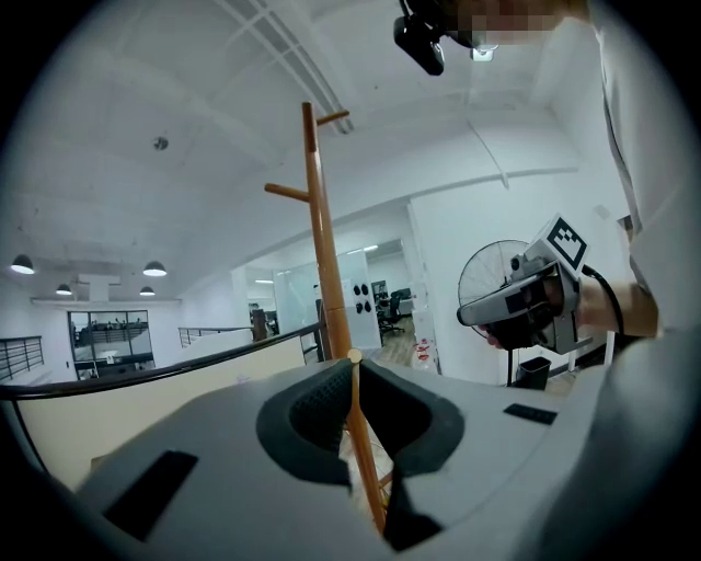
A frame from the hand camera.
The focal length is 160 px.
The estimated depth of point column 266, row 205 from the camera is 2.36 meters.
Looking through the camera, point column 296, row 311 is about 4.51 meters away.
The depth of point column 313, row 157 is 0.27 meters.
